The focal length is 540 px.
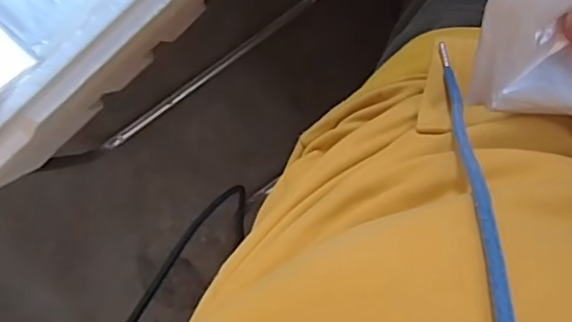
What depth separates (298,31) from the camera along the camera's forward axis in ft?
3.098

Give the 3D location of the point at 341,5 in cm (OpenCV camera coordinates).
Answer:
(10.1, -27.3, 92.6)

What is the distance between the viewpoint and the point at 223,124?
98.7 centimetres

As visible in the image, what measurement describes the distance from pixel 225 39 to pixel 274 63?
93 mm

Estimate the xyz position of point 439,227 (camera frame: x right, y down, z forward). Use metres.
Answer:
(0.059, 0.025, 0.199)

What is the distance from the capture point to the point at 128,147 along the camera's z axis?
94.7cm

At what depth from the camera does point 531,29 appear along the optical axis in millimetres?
253

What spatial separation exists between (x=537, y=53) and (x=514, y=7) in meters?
0.027

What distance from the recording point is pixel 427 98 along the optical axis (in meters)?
0.332

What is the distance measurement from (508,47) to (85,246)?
893mm

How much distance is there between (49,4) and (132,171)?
589 millimetres

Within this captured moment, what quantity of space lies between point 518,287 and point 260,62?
81.4 cm

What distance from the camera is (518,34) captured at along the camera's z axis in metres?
0.258

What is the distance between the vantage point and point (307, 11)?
3.055ft

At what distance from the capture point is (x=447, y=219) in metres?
0.204

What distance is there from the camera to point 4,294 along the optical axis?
3.364 ft

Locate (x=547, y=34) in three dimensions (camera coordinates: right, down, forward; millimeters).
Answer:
(131, -63, 251)
